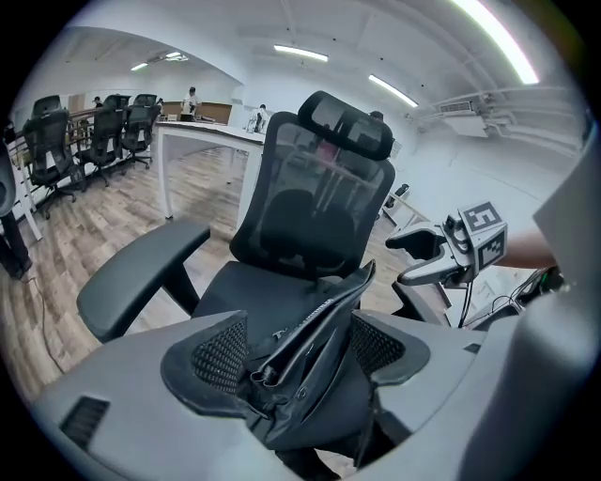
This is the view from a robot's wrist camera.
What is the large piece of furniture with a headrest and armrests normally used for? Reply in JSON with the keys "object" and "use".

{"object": "office chair", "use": "sitting on, usually while working at a desk"}

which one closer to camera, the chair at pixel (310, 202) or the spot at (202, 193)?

The chair at pixel (310, 202)

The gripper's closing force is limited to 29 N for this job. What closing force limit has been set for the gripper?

The closing force limit is 29 N.

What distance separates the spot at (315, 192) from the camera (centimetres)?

Approx. 47.0 centimeters

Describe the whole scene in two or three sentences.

The room has a wood-look floor, white walls and long ceiling lights, with desks, more chairs and a few people in the background. In the middle is a dark office chair with something black and floppy on its seat. Grey gripper parts fill the bottom of the view, and another gripper-like device with black and white markers is on the right.

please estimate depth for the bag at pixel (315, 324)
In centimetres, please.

Approx. 14.1 centimeters

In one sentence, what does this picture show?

It shows a fisheye view of an office-like room, with a black item resting on the seat of a mesh office chair and gripper parts in the foreground.

